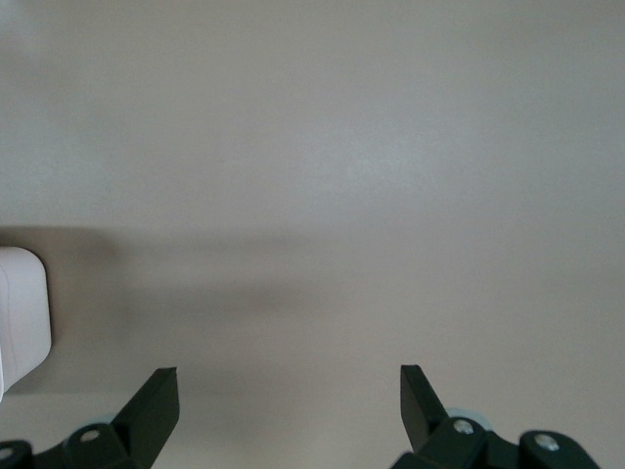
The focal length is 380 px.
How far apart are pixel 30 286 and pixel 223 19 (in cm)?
48.2

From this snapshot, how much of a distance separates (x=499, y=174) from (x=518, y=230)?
0.09 m

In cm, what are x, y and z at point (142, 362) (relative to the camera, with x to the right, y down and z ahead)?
(-27.7, 20.9, 61.4)

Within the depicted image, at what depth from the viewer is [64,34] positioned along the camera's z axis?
1.837ft

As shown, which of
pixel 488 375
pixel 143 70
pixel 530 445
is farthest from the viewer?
pixel 488 375

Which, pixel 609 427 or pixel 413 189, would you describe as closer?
pixel 413 189

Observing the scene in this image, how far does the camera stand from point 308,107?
57.1 cm

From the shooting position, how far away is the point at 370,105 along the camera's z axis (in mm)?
570

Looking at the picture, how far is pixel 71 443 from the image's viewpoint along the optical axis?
99mm

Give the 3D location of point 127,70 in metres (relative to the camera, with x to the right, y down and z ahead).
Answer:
(-0.277, -0.247, 0.565)

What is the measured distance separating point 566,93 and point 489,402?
503 mm

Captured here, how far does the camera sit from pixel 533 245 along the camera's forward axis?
591 mm

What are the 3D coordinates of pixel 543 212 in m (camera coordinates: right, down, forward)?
(0.361, -0.034, 0.585)

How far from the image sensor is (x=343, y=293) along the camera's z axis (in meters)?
0.60

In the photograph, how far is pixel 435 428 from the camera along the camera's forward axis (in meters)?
0.11

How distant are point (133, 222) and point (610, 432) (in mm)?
851

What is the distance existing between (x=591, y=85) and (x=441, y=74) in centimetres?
22.7

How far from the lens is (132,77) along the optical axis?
0.57 meters

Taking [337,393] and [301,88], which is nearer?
[301,88]

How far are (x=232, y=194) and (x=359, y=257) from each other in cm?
22.1

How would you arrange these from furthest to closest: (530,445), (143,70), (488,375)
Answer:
1. (488,375)
2. (143,70)
3. (530,445)

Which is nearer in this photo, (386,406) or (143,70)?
(143,70)

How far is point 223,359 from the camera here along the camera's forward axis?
2.011ft
